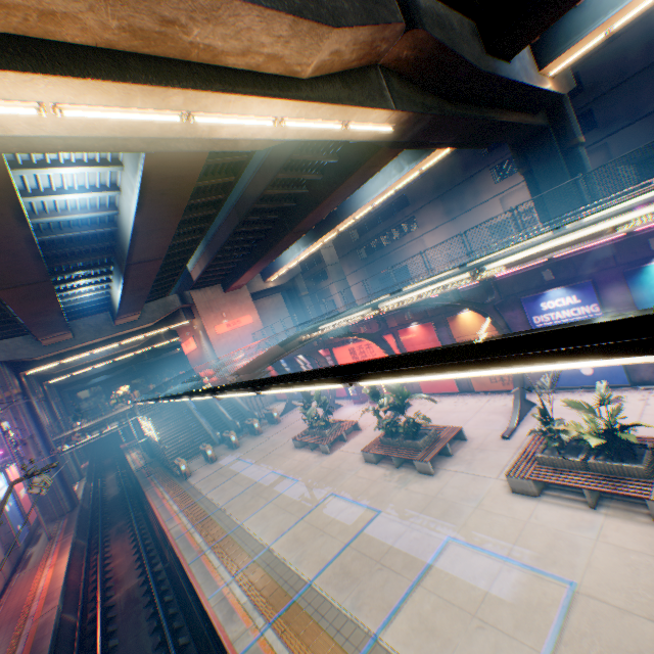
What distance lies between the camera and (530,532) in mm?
8367

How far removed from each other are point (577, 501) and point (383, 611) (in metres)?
5.83

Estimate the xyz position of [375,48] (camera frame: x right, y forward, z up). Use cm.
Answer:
(140, 941, 801)

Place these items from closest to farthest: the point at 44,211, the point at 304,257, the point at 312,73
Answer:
the point at 312,73
the point at 44,211
the point at 304,257

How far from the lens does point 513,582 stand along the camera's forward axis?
732 cm

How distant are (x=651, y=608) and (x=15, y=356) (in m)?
38.0

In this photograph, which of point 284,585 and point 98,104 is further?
point 284,585

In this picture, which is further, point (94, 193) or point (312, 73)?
point (94, 193)

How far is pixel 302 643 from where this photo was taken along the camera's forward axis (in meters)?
7.92

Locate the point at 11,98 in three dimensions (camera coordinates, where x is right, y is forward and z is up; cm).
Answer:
(-520, 540, 377)

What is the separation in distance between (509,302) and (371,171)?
1058 cm

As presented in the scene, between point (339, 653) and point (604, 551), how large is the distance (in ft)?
20.7

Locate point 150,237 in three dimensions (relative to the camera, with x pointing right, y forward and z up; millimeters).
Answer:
(-8600, 15953, 4362)

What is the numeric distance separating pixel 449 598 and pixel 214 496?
1481 cm

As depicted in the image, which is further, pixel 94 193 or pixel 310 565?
pixel 94 193

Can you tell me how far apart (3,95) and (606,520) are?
48.8ft

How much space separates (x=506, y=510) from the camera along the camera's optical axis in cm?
938

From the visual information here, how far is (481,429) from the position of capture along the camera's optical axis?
46.5 ft

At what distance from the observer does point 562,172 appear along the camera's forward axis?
19234mm

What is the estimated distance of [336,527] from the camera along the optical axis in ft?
38.1

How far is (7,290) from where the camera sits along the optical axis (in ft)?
50.6

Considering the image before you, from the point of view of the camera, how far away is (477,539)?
28.9 ft

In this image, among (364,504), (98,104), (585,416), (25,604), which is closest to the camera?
(98,104)
